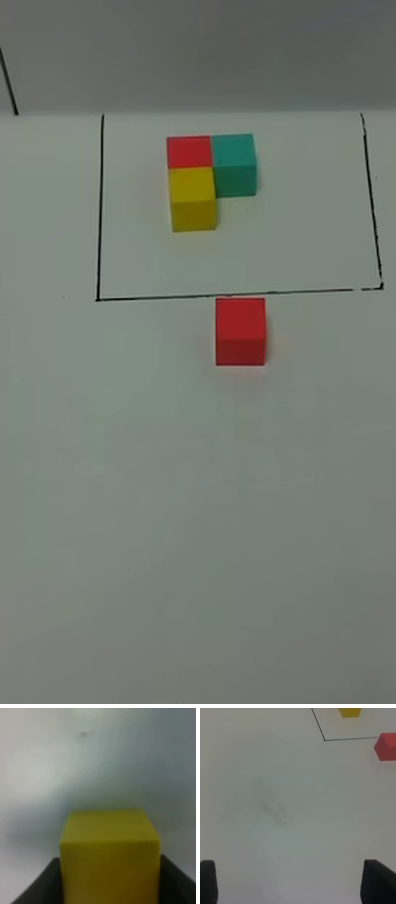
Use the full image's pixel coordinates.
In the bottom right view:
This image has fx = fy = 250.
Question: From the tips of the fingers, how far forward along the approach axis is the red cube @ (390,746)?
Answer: 13.3 in

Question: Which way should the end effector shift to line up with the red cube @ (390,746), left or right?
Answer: right

